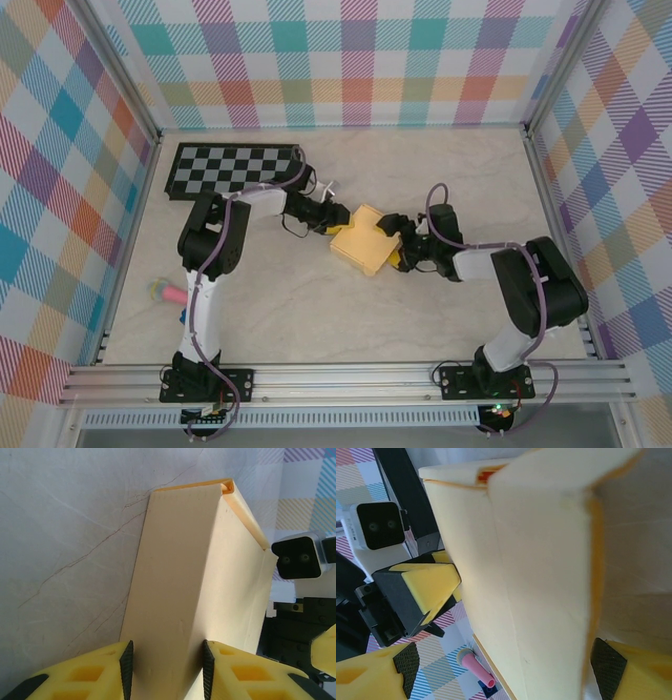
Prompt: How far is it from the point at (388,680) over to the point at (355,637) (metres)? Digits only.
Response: 0.224

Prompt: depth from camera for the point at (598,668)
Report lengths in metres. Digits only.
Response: 0.087

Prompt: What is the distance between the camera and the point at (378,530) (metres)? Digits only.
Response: 0.195

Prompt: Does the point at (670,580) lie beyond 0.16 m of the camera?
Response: No.

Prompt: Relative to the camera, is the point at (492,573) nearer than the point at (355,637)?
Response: Yes.

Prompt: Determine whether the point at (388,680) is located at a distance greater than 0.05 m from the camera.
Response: Yes.

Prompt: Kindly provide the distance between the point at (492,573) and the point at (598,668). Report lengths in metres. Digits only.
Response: 0.070

